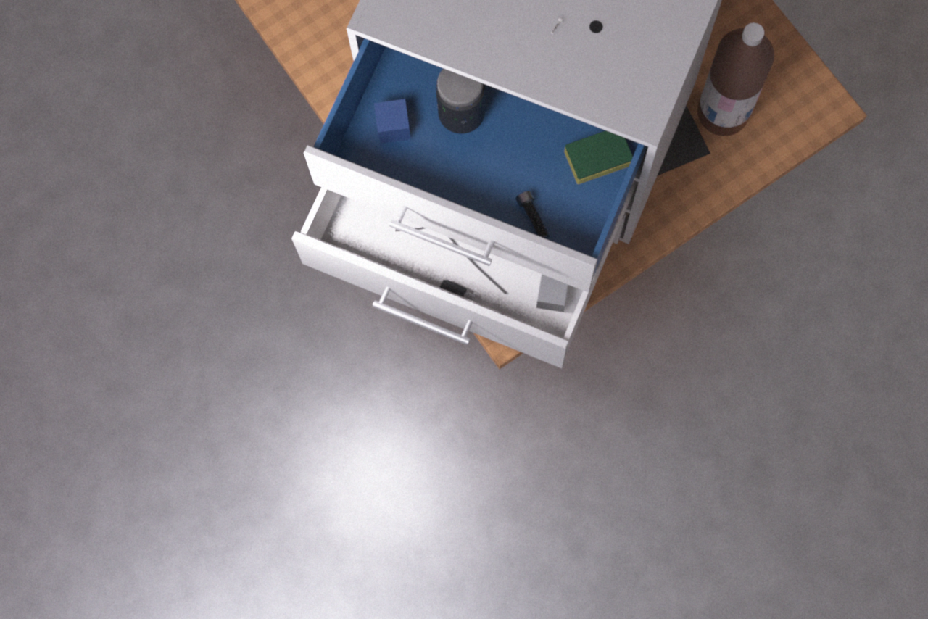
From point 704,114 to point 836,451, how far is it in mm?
948

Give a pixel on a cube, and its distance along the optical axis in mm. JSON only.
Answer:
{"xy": [552, 294], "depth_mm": 2288}

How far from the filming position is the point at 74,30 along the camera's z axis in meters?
3.421

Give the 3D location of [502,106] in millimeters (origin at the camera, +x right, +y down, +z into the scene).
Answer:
(56, -300, 2256)

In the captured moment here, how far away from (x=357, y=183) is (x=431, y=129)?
0.173 m

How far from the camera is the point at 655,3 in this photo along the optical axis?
2138 mm

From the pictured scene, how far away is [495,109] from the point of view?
2.255 m

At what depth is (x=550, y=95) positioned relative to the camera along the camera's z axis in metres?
2.106

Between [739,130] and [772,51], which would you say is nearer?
[772,51]

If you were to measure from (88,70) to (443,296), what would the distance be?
1.528 m

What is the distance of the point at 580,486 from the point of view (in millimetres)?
3140

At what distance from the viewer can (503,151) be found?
2238mm

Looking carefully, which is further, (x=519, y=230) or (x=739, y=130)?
(x=739, y=130)

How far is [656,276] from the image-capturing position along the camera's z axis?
3251mm

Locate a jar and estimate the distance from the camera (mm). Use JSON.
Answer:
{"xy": [460, 102], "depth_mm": 2136}

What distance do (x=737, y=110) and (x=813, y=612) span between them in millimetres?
1142

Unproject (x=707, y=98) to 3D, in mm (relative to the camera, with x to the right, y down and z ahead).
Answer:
(394, -341, 2478)

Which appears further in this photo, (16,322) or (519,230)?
(16,322)

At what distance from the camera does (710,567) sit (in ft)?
10.150
